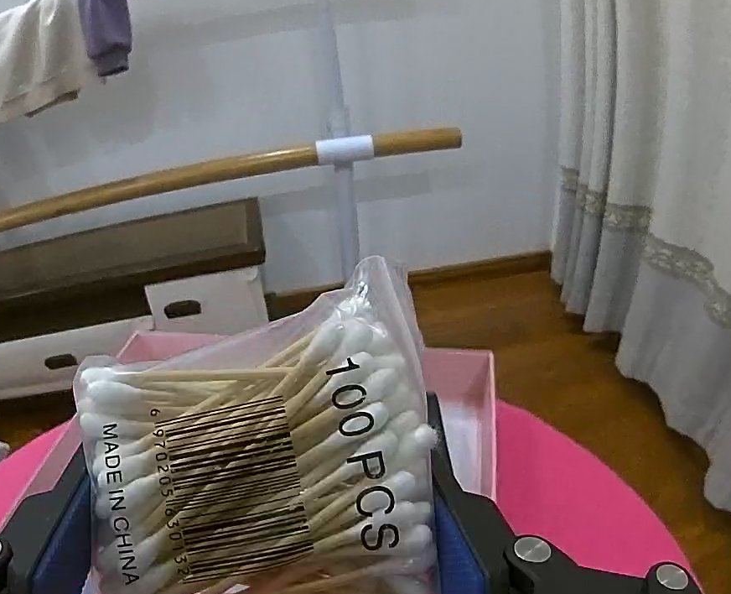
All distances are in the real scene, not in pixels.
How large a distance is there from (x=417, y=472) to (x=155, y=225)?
1488mm

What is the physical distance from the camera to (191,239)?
1337mm

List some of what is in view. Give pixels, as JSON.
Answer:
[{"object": "pink box", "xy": [479, 413]}]

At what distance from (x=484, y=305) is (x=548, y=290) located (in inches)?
11.08

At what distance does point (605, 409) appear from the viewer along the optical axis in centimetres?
135.7

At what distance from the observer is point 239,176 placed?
1.157 metres

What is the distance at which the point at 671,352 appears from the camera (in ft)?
4.021

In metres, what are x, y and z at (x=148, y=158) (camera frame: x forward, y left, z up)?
(1.383, 0.618, 0.415)

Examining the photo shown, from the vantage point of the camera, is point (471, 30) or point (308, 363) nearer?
point (308, 363)

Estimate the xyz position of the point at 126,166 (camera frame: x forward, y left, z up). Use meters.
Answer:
(1.377, 0.690, 0.395)

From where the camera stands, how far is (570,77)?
138.8 cm

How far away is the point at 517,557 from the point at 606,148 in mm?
1467

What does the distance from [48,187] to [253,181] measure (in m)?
0.640

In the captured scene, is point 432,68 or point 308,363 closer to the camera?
point 308,363

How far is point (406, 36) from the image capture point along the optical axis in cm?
136.9

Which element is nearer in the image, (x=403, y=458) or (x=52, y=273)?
(x=403, y=458)

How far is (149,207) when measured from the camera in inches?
57.47

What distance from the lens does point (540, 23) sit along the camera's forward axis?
142.2 cm
